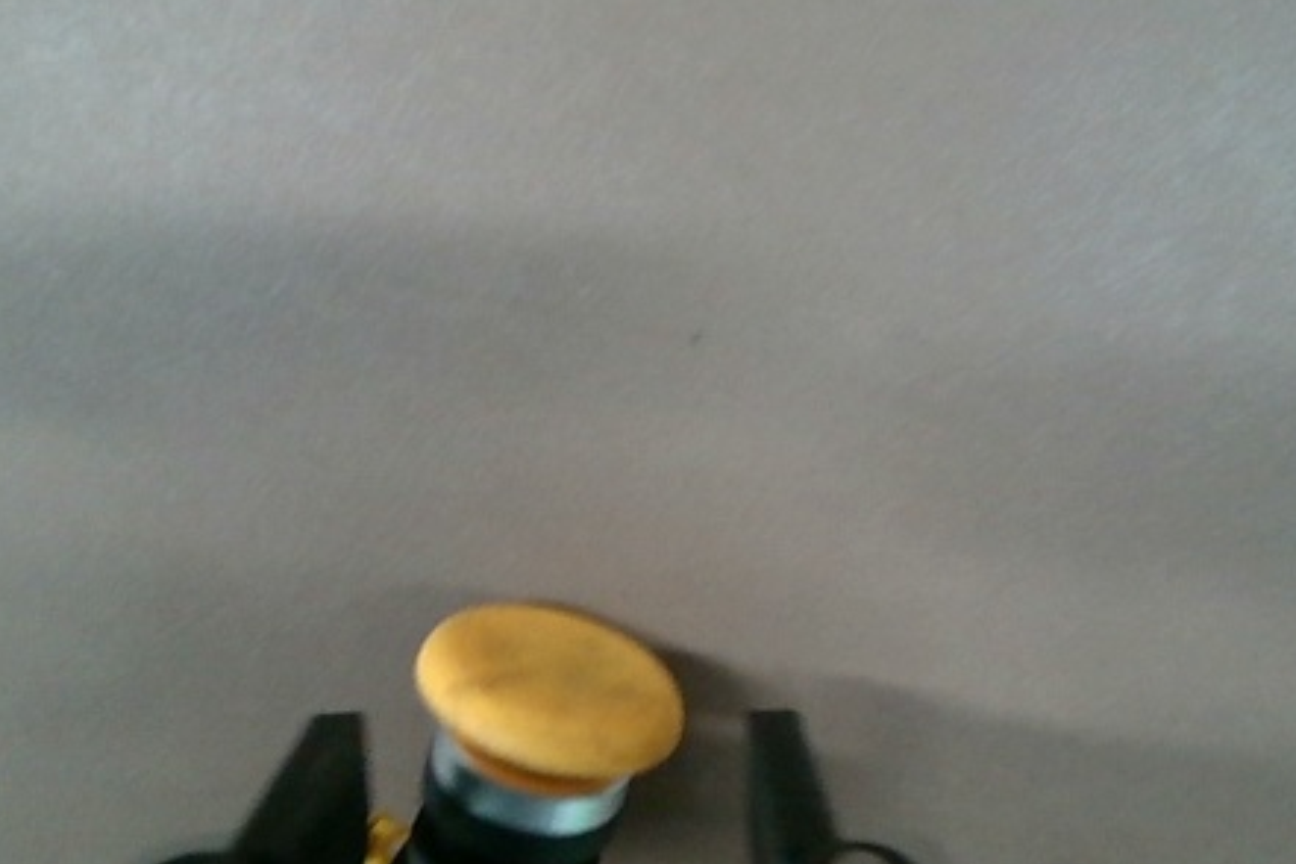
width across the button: 1.5 inches.
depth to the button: 6.1 inches.
